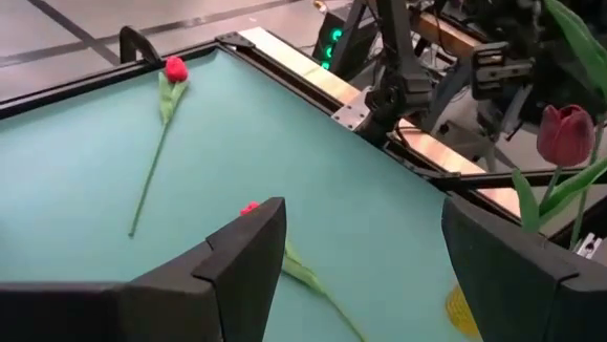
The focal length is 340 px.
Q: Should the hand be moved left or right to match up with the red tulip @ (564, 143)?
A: Right, as far as I can tell.
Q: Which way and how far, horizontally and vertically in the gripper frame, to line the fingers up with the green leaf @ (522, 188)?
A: Move 152 millimeters right and 73 millimeters down.
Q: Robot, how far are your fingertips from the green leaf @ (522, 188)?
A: 242 millimeters.
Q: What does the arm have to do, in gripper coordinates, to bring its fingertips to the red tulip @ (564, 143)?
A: Shift 159 millimeters right, 21 millimeters down and 144 millimeters forward.
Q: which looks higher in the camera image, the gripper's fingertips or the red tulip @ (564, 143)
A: In the camera image, the red tulip @ (564, 143) appears higher than the gripper's fingertips.
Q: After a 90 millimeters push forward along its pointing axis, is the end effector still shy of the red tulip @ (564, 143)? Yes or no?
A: yes
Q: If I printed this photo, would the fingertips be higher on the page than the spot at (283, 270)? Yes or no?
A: Yes.
